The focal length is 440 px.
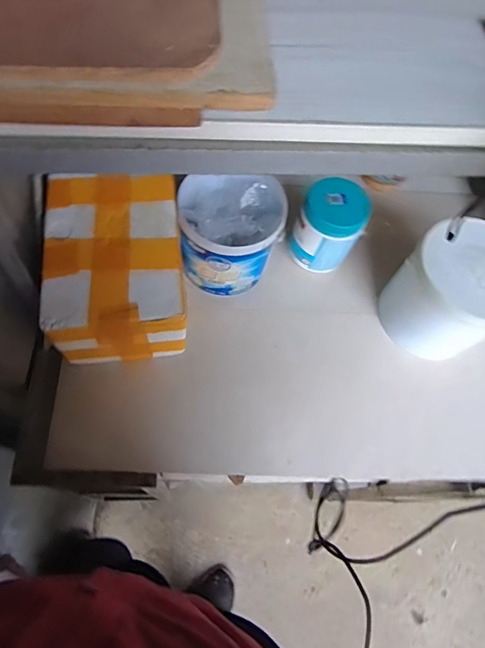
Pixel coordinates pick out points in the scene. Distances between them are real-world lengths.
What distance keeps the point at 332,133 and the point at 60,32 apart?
22.9 centimetres

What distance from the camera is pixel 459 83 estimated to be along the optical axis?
37.1cm

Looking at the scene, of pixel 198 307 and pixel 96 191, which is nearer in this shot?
pixel 96 191

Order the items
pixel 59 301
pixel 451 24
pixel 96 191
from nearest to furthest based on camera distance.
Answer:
pixel 451 24 → pixel 59 301 → pixel 96 191

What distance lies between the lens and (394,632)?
1169 mm

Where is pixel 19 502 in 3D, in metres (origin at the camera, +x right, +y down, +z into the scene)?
(-0.515, 0.401, 1.018)

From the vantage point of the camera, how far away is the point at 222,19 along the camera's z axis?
33.6 cm

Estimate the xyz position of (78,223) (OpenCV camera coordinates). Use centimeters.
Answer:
(-21.8, -13.4, 55.3)

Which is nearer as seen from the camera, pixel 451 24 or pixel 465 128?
pixel 465 128

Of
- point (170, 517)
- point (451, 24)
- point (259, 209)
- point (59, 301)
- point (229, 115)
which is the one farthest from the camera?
point (170, 517)

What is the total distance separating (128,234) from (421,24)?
0.40m

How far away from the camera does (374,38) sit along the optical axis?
39.5 centimetres

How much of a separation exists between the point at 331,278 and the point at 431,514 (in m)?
0.81

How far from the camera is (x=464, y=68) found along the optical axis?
0.38 meters

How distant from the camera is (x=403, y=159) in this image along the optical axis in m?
0.37

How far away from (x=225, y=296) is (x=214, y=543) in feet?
2.40

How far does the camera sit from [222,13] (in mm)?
339

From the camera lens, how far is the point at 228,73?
31.7 cm

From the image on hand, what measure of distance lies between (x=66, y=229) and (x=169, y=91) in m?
0.30

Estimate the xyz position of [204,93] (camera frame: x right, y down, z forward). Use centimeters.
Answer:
(-2.9, -17.6, 31.4)

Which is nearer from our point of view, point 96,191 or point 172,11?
point 172,11

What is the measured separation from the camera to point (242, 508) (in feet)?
3.92

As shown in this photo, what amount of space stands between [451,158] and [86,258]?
415mm
